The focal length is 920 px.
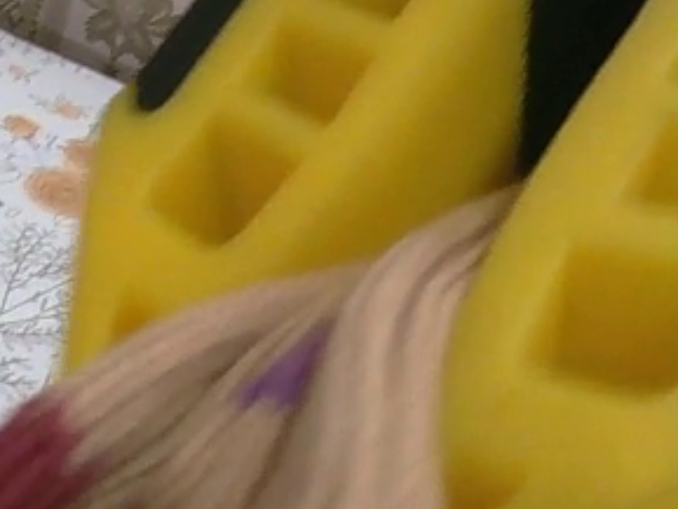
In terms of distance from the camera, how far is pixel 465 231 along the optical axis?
6.9cm

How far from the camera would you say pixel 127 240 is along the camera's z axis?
7.2 cm

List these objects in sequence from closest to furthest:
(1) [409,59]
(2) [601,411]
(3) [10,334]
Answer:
(2) [601,411]
(1) [409,59]
(3) [10,334]

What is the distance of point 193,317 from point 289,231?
1.0 centimetres

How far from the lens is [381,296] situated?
61 millimetres

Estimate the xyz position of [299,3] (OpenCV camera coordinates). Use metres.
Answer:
(-0.004, -0.021, 0.082)

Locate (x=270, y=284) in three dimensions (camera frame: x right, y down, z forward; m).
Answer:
(-0.005, 0.002, 0.066)

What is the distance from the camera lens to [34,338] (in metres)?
0.382

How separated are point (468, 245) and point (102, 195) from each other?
0.031 m

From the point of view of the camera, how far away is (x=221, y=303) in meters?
0.065

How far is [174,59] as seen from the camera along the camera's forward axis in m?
0.084

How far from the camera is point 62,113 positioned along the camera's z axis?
53.0cm

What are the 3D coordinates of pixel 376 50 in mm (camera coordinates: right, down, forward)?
(3, -16, 77)

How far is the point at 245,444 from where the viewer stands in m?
0.056

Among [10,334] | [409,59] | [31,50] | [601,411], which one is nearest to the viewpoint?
[601,411]

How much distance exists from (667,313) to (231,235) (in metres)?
0.038

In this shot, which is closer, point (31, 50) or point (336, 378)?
point (336, 378)

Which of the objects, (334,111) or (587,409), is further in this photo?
(334,111)

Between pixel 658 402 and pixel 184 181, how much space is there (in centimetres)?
4.2

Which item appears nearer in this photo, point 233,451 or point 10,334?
point 233,451

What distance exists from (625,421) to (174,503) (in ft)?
0.090

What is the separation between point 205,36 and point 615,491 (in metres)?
0.054

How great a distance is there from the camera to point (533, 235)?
62 mm
